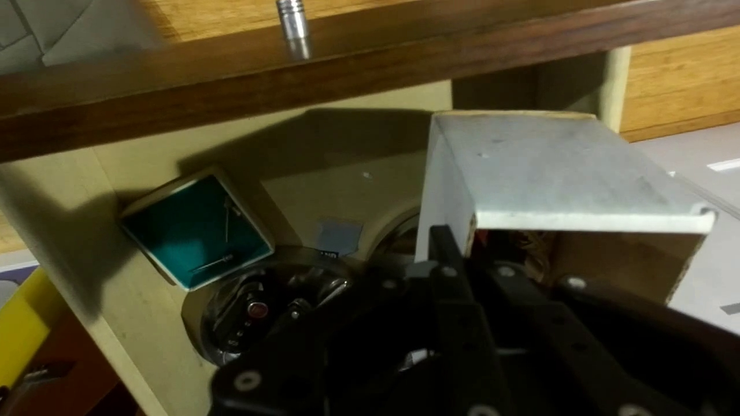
Prompt: Find the distance between the metal knob @ (293, 23) and the small teal-lined tray @ (185, 230). No need to be exact. Use a full sentence.
Response: Taking depth into account, the metal knob @ (293, 23) and the small teal-lined tray @ (185, 230) are 163 millimeters apart.

Prompt: which is nearer, the small teal-lined tray @ (185, 230) or the surface at (668, 121)
Use a full sentence.
Response: Between the small teal-lined tray @ (185, 230) and the surface at (668, 121), the one that comes first in depth is the small teal-lined tray @ (185, 230).

Prompt: closer to camera: the surface at (239, 203) or the metal knob @ (293, 23)? Use a full sentence.
Response: Comparing the surface at (239, 203) and the metal knob @ (293, 23), the smaller distance from the camera belongs to the metal knob @ (293, 23).

Prompt: How far away from the viewer does the surface at (444, 95) sit? No need to be exact. Use a full sentence.
Response: The estimated depth of the surface at (444, 95) from the camera is 265 millimeters.

Prompt: So is the surface at (120, 125) further from the camera than 200 millimeters, would you say? (Y/N)
Response: N

